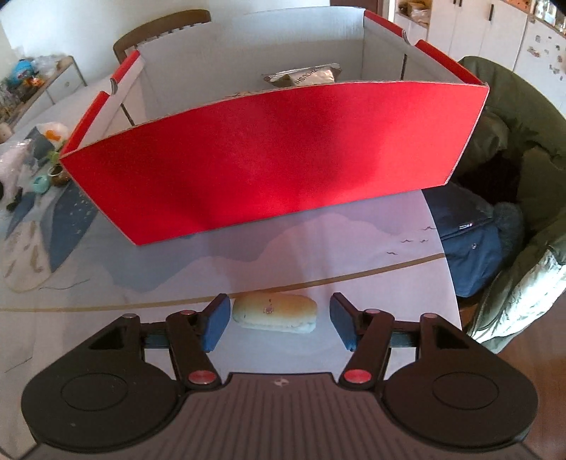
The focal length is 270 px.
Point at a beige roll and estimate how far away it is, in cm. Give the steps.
Location: (256, 310)
Edges: (272, 330), (276, 293)
Apparent size = √((276 - 272)² + (330 - 293)²) = 37 px
Real size ≈ 2.3 cm
Distance = focal length · real size / apparent size = 270 · 2.3 / 37 = 16.8 cm
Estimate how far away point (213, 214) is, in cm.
18.5
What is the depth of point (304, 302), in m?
0.156
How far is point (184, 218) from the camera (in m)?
0.182
